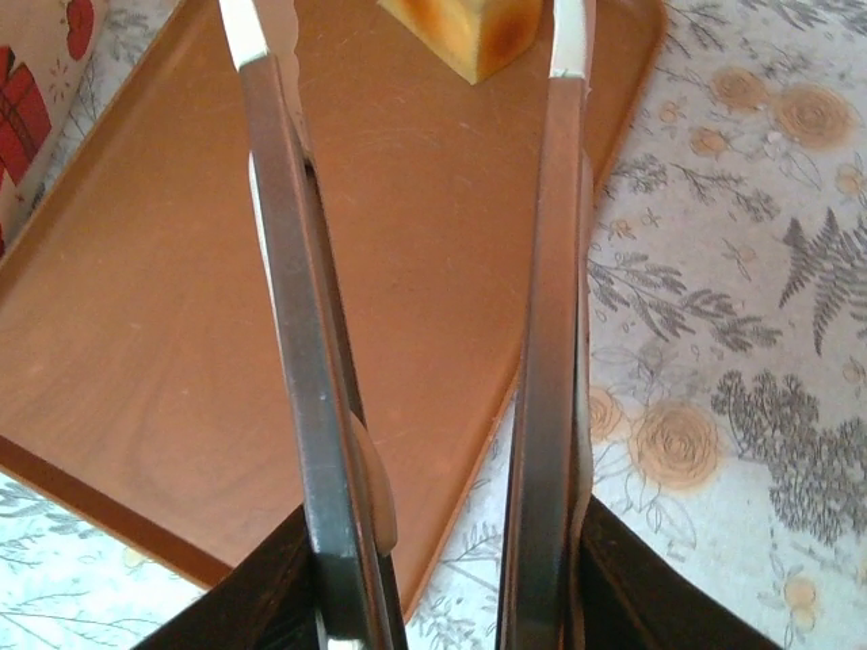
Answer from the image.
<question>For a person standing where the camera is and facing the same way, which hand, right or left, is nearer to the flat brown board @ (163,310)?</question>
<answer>left</answer>
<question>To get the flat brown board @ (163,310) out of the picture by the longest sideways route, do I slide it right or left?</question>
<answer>right</answer>
